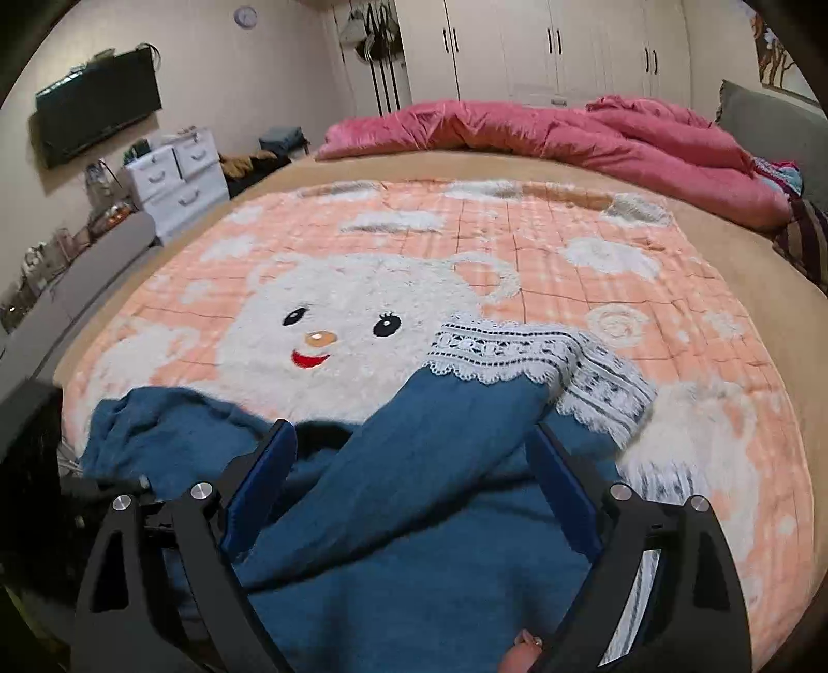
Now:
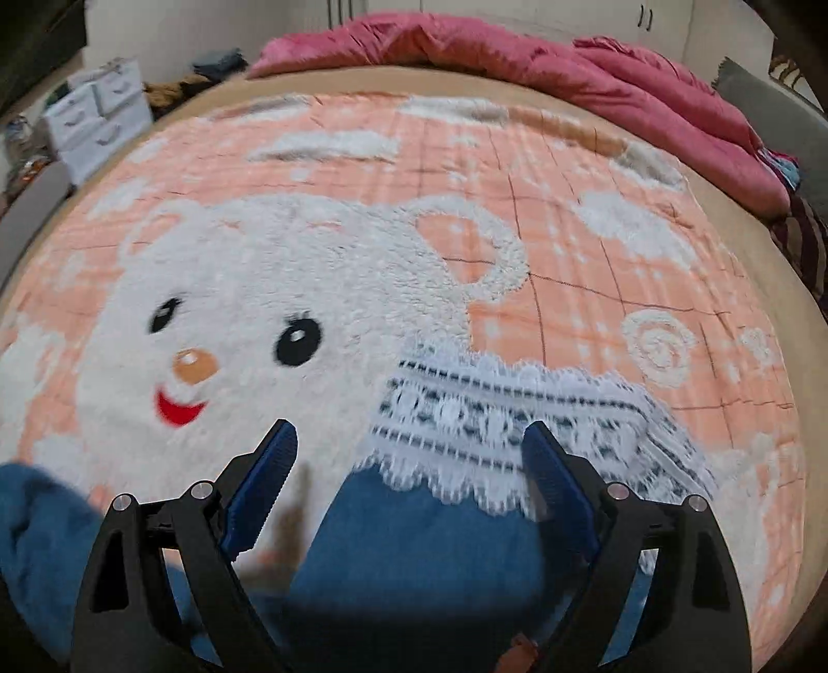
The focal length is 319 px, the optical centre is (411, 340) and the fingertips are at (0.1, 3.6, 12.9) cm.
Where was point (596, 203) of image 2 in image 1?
[578, 245]
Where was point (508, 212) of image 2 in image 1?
[512, 258]
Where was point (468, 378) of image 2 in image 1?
[475, 329]
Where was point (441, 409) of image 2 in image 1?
[462, 342]
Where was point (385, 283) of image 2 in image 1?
[436, 298]
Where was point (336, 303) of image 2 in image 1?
[409, 307]
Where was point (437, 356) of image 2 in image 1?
[460, 320]
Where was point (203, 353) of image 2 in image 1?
[327, 333]
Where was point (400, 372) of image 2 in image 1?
[442, 329]
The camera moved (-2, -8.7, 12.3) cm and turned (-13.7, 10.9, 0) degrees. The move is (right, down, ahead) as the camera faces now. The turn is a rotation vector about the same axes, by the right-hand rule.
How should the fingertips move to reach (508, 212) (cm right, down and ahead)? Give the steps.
Match in image 1: (512, 258)
Lens distortion: small
With the camera's turn undone = (512, 258) rotated by (13.7, -10.9, 0) degrees = (454, 175)
Disparity in x = 454 - 508 = -54 px
Pixels from centre = 454 - 411 = 43 px
Depth = (focal length * move right - pixels from centre * move ahead) / disparity = (319 * (-2) - 43 * 12.3) / (-54) = (-638 - 528.9) / (-54) = -1166.9 / (-54) = 21.6 cm
Right of the camera ≈ 7.3 cm
Down from the camera ≈ -9.6 cm
From the fingertips = (right, down, depth) - fingertips = (7.3, -9.6, 21.6) - (0.1, 3.6, 12.9) = (7.2, -13.2, 8.7) cm
If I closed now, would that point be between the fingertips? no
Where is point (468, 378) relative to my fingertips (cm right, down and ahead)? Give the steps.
Match in image 1: (475, 329)
Lens distortion: small
With the camera's turn undone = (475, 329) rotated by (13.7, -10.9, 0) degrees = (414, 251)
Disparity in y = 251 - 378 = -127 px
Pixels from centre = 251 - 340 = -89 px
Depth = (focal length * move down - pixels from centre * move ahead) / disparity = (319 * (-8.7) - (-89) * 12.3) / (-127) = (-2775.3 - (-1094.7)) / (-127) = -1680.6 / (-127) = 13.2 cm
Right of the camera = (x - centre x) * depth / focal length = (468 - 411) * 13.2 / 319 = 2.4 cm
Down from the camera = (y - centre y) * depth / focal length = (378 - 340) * 13.2 / 319 = 1.6 cm
From the fingertips = (right, down, depth) - fingertips = (2.4, 1.6, 13.2) - (0.1, 3.6, 12.9) = (2.3, -2.0, 0.3) cm
If I closed now, would that point be between the fingertips? no
